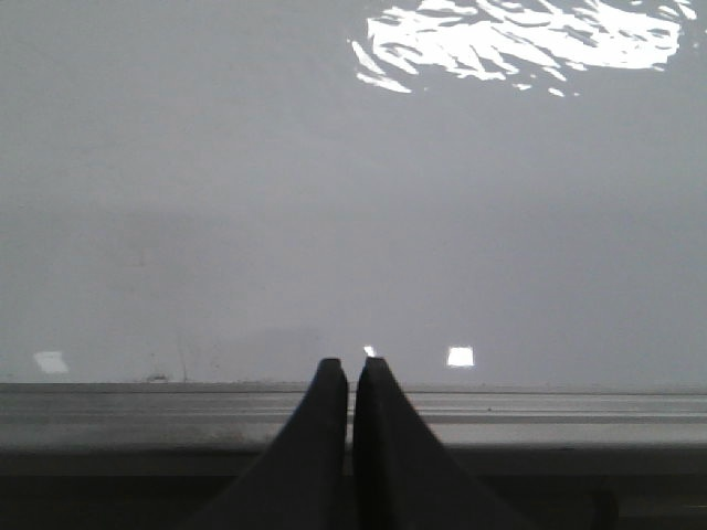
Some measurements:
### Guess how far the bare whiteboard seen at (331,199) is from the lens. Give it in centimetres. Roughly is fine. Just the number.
18

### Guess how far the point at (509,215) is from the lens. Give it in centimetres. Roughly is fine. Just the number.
18

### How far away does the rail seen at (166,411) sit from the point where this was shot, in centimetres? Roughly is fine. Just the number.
16

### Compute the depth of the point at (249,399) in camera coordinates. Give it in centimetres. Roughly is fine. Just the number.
17

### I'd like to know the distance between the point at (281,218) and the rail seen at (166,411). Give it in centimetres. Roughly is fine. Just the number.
7

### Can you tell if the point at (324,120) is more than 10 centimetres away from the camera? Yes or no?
Yes.

